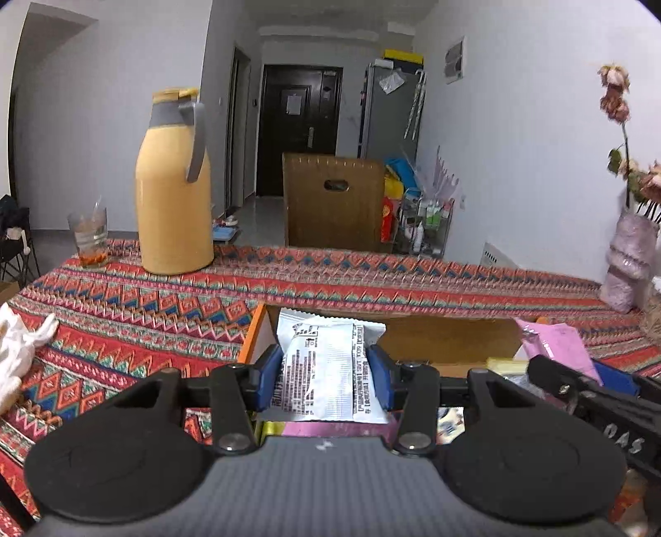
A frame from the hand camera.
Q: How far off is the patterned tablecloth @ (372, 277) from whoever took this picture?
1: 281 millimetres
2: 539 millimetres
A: 2: 539 millimetres
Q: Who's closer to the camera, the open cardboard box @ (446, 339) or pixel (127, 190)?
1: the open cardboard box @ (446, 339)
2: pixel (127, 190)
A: 1: the open cardboard box @ (446, 339)
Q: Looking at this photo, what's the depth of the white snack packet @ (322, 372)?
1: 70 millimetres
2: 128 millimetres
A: 2: 128 millimetres
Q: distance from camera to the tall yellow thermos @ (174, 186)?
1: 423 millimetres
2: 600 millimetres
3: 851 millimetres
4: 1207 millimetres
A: 1: 423 millimetres
